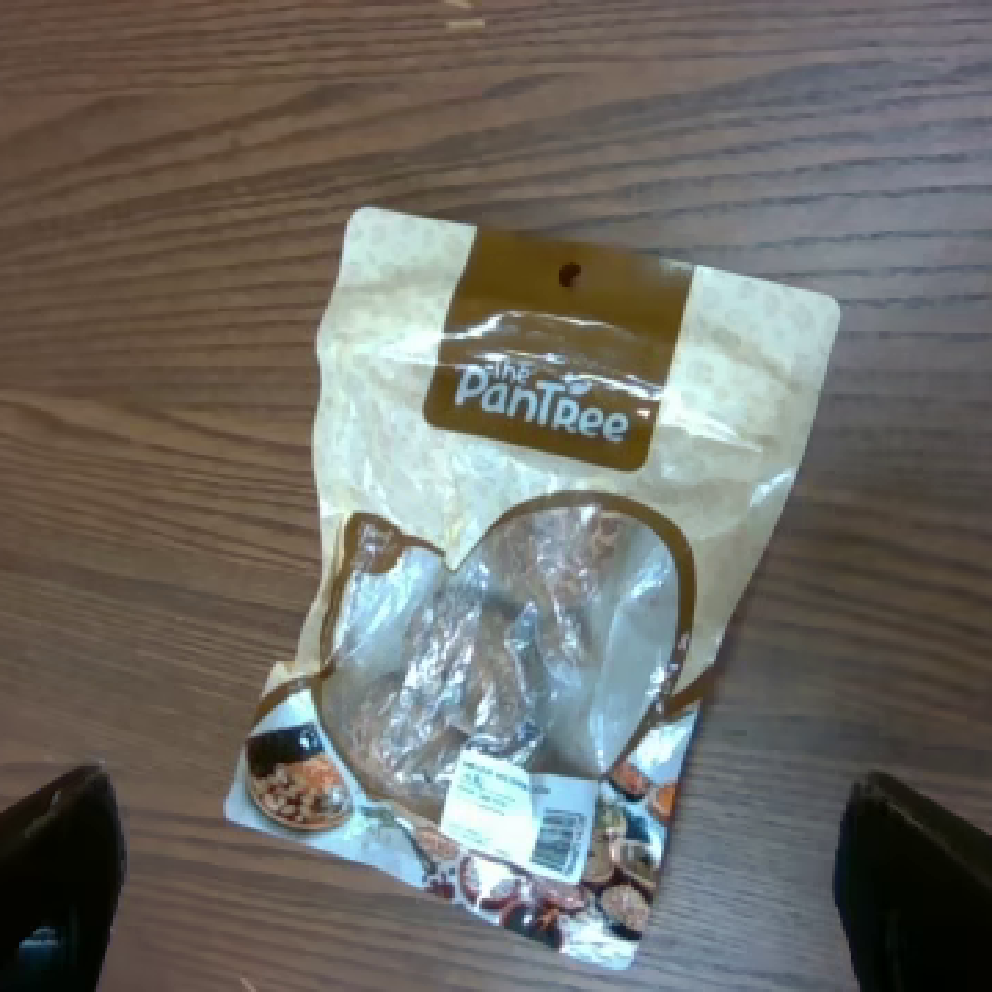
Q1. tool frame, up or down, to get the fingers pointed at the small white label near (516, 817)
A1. It's down in the gripper's frame.

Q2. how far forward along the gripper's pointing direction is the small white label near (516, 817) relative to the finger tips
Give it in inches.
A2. Approximately 6 inches.

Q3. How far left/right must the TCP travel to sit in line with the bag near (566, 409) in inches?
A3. Right: 1 inch.

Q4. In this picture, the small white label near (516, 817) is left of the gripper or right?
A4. Right.

